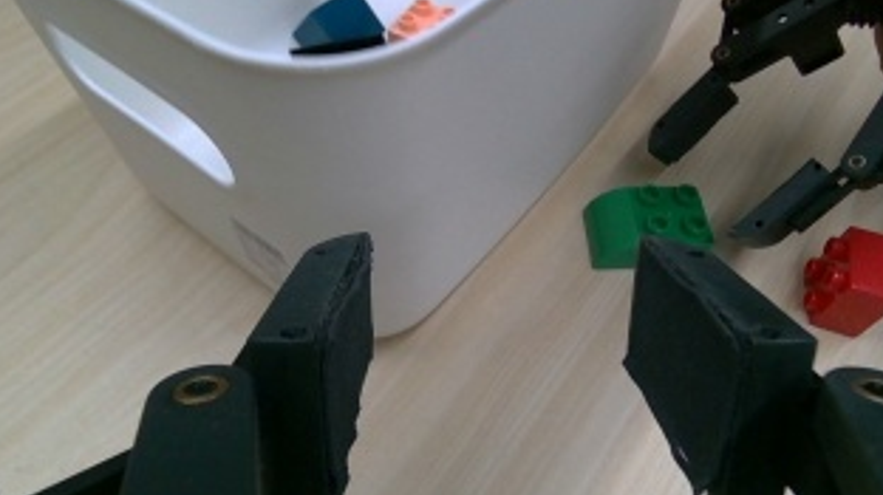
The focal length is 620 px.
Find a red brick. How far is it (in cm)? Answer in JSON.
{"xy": [853, 281], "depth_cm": 23.0}
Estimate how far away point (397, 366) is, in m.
0.241
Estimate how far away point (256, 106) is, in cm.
13.0
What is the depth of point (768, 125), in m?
0.320
